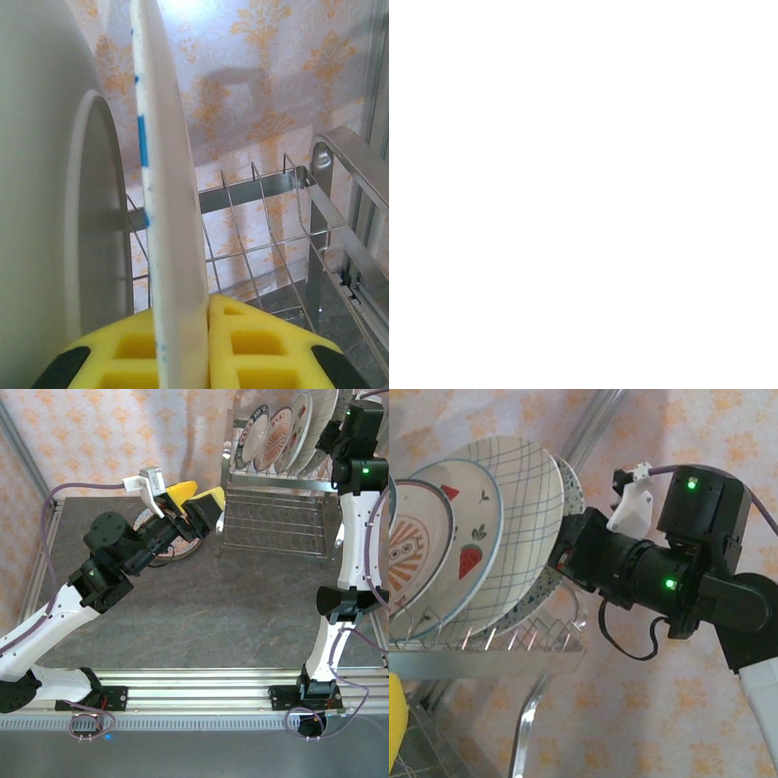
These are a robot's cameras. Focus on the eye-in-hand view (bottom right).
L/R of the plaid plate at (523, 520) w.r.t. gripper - left
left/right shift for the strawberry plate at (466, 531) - left: 0.171 m
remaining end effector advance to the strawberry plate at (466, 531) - 0.342 m
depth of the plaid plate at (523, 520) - 0.475 m
